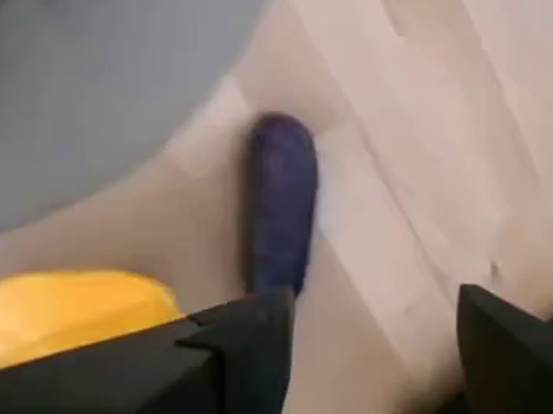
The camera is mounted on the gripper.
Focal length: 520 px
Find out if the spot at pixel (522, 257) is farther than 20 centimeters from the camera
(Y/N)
Y
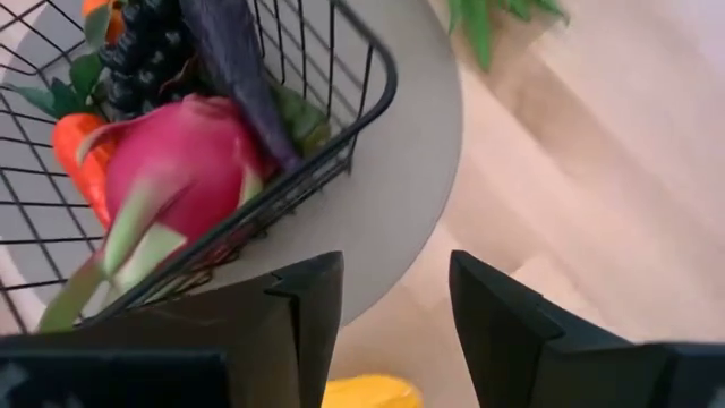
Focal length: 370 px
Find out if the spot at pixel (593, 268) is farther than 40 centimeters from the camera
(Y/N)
N
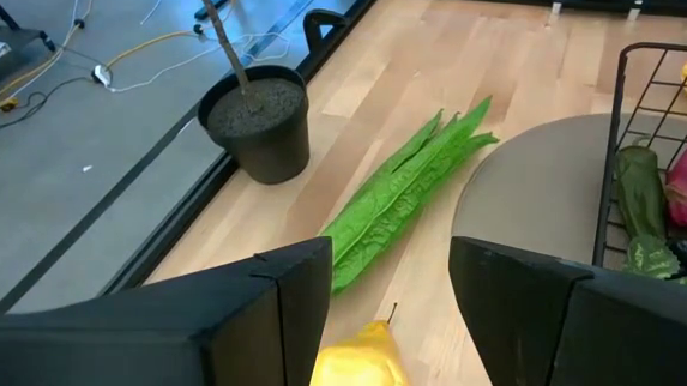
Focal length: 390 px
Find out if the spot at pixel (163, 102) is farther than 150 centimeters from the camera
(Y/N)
Y
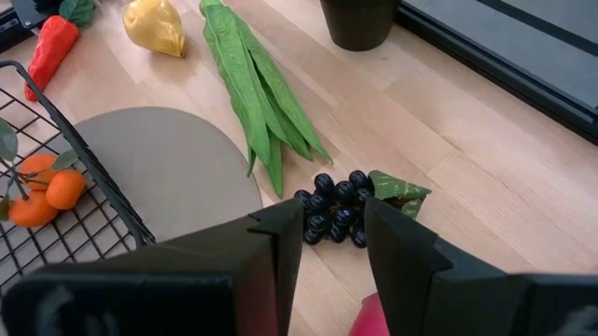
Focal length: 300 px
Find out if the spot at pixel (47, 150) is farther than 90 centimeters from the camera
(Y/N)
N
